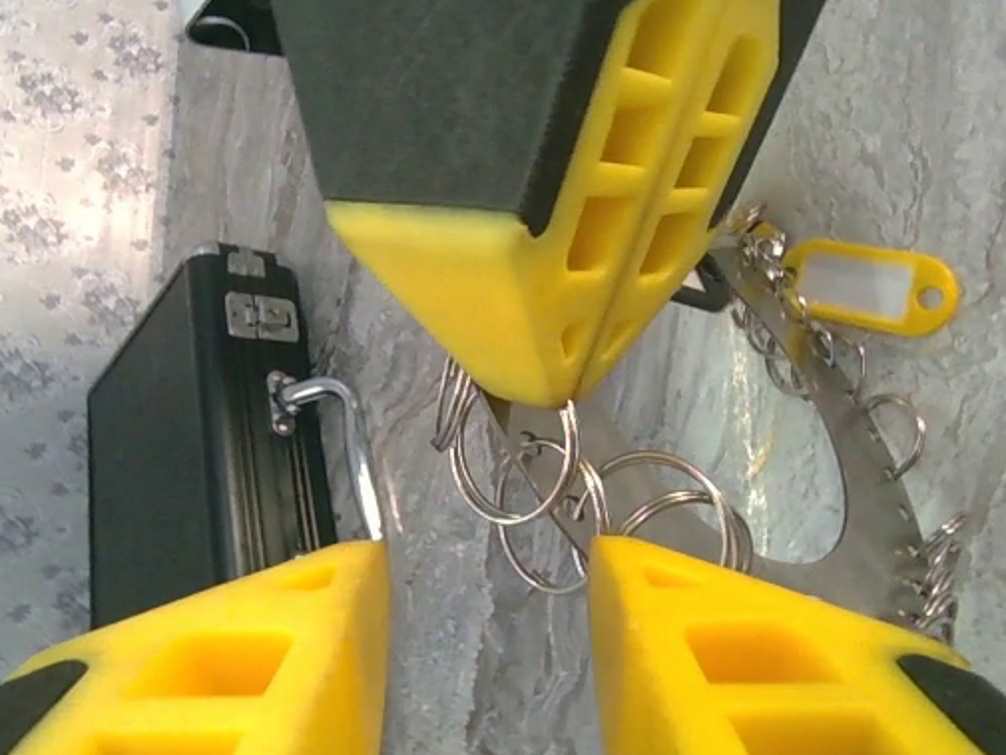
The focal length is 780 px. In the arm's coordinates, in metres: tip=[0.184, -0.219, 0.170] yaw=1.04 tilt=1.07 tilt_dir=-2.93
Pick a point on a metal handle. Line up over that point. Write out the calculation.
Metal handle: at (289, 397)
Where the gripper would land: (982, 539)
Error right in the image ≈ -0.294 m
Error up in the image ≈ 0.059 m
Image right, in the arm's axes = (cos(yaw), sin(yaw)) = (cos(1.04), sin(1.04)) = (0.506, 0.862)
Image up, in the arm's axes = (-sin(yaw), cos(yaw)) = (-0.862, 0.506)
Move = error right × image right + error up × image up = -0.294 × (0.506, 0.862) + 0.059 × (-0.862, 0.506) = (-0.200, -0.224) m
Goal = tip + move = (0.184, -0.219) + (-0.200, -0.224) = (-0.016, -0.443) m
Length of the move = √((-0.200)² + (-0.224)²) = 0.300 m
Already lined up (within 0.02 m)? 0.300 ≥ 0.02, so no
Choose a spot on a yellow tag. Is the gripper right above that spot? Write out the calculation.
Yellow tag: at (869, 287)
Where the gripper would land: (982, 539)
Error right in the image ≈ -0.017 m
Error up in the image ≈ 0.066 m
Image right, in the arm's axes = (cos(yaw), sin(yaw)) = (cos(1.04), sin(1.04)) = (0.506, 0.862)
Image up, in the arm's axes = (-sin(yaw), cos(yaw)) = (-0.862, 0.506)
Move = error right × image right + error up × image up = -0.017 × (0.506, 0.862) + 0.066 × (-0.862, 0.506) = (-0.065, 0.019) m
Goal = tip + move = (0.184, -0.219) + (-0.065, 0.019) = (0.119, -0.200) m
Length of the move = √((-0.065)² + 0.019²) = 0.068 m
Lined up (within 0.02 m)? 0.068 ≥ 0.02, so no
